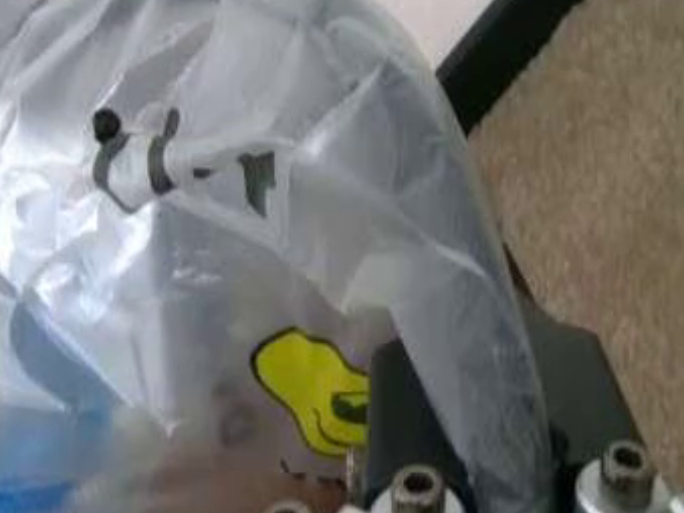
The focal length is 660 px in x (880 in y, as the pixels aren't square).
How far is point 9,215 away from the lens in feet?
0.52

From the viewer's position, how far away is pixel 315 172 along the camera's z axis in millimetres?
108

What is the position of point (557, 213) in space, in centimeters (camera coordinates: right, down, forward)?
(13.5, -2.1, 40.6)

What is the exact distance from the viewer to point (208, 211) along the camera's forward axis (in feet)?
0.42

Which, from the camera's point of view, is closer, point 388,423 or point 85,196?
point 388,423

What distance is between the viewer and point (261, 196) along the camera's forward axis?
0.385 feet

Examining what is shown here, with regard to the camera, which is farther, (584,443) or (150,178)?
(150,178)

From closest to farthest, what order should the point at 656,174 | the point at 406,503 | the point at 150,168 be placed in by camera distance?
the point at 406,503, the point at 150,168, the point at 656,174

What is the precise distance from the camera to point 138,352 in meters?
0.15

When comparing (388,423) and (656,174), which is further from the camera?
(656,174)

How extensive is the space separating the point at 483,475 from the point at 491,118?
1.268 ft

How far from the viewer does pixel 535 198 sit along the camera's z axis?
0.42 metres

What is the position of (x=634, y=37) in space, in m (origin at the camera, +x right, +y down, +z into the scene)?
(0.184, -0.103, 0.407)

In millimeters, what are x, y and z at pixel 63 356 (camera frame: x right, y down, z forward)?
(-64, 18, 157)

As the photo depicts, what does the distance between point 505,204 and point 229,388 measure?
12.41 inches

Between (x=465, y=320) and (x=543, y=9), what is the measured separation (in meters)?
0.38

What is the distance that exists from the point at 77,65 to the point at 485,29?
13.14 inches

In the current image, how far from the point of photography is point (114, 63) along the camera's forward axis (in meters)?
0.14

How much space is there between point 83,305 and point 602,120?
0.34 metres

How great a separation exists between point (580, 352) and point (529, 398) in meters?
0.02

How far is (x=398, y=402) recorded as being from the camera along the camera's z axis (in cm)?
10.5

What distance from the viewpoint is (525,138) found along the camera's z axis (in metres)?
0.44

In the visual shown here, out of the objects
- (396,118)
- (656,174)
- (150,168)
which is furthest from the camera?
(656,174)
